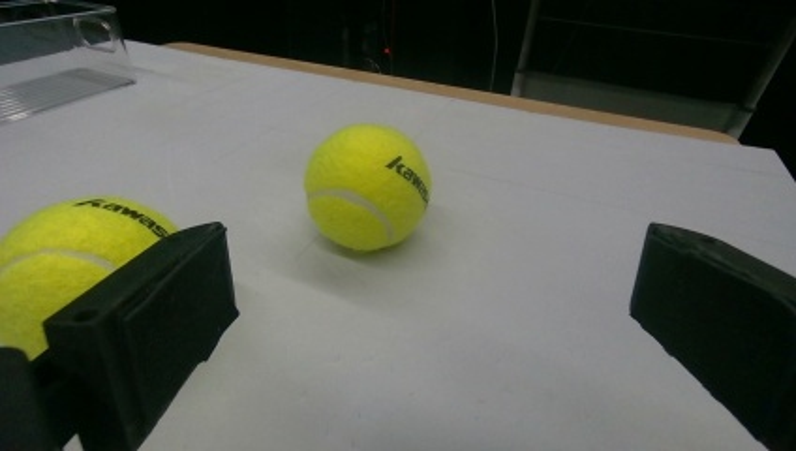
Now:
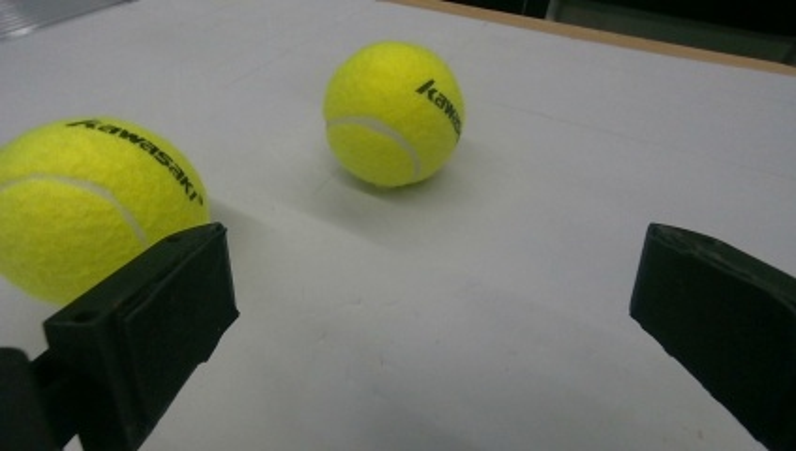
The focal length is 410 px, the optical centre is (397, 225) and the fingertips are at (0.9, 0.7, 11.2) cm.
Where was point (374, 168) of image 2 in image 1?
[351, 234]
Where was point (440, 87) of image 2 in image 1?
[407, 162]
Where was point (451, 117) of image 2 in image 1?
[418, 187]
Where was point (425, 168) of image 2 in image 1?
[397, 233]
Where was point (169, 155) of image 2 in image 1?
[165, 228]
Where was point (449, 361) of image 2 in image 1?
[423, 412]
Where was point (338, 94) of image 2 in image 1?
[317, 170]
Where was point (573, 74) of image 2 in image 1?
[531, 144]
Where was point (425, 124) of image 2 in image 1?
[394, 195]
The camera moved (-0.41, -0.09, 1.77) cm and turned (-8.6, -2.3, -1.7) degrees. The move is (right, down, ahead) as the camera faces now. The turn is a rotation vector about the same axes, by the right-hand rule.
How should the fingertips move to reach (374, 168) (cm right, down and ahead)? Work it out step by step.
In image 1: (351, 234)
Lens distortion: small
With the camera's turn undone = (351, 234) rotated by (8.6, 2.3, 1.7) degrees = (368, 171)
Parallax in x = 368 - 374 = -6 px, too small to triangulate
Estimated depth ≈ 18.0 cm
Right of the camera = (x - centre x) · depth / focal length = (374 - 397) · 18.0 / 410 = -1.0 cm
Down from the camera = (y - centre y) · depth / focal length = (168 - 225) · 18.0 / 410 = -2.5 cm
From the fingertips = (right, down, depth) - fingertips = (-1.0, -2.5, 18.0) - (0.9, 0.7, 11.2) = (-1.9, -3.2, 6.8) cm
Would the fingertips close on that exact spot? no
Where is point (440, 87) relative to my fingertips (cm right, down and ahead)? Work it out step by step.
In image 1: (407, 162)
Lens distortion: small
With the camera's turn undone = (407, 162) rotated by (8.6, 2.3, 1.7) degrees = (427, 97)
Parallax in x = 427 - 440 = -13 px
Pixels from centre = 427 - 397 = 30 px
Depth = (focal length · move right - pixels from centre · move ahead) / parallax = (410 · (-0.41) - 30 · 1.77) / (-13) = (-168.1 - 53.1) / (-13) = -221.2 / (-13) = 17.0 cm
Right of the camera = (x - centre x) · depth / focal length = (440 - 397) · 17.0 / 410 = 1.8 cm
Down from the camera = (y - centre y) · depth / focal length = (87 - 225) · 17.0 / 410 = -5.7 cm
From the fingertips = (right, down, depth) - fingertips = (1.8, -5.7, 17.0) - (0.9, 0.7, 11.2) = (0.9, -6.4, 5.8) cm
Would the fingertips close on that exact spot? no
